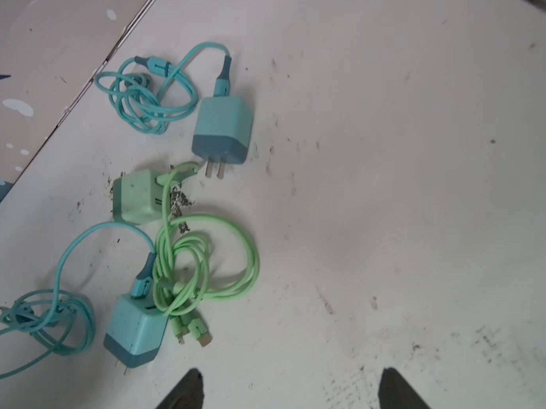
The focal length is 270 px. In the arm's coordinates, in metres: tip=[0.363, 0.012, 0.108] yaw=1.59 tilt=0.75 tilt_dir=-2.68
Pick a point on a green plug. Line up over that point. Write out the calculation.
Green plug: pixel (138, 195)
Spot straight below the gripper: (342, 334)
Gap right in the image ≈ -0.171 m
Gap up in the image ≈ 0.105 m
Image right, in the arm's axes = (cos(yaw), sin(yaw)) = (cos(1.59), sin(1.59)) = (-0.019, 1.000)
Image up, in the arm's axes = (-sin(yaw), cos(yaw)) = (-1.000, -0.019)
Move = gap right × image right + gap up × image up = -0.171 × (-0.019, 1.000) + 0.105 × (-1.000, -0.019) = (-0.102, -0.173) m
New position = tip + move = (0.363, 0.012) + (-0.102, -0.173) = (0.261, -0.161) m
Length of the move = √((-0.102)² + (-0.173)²) = 0.201 m
Already lined up (within 0.02 m)? 0.201 ≥ 0.02, so no
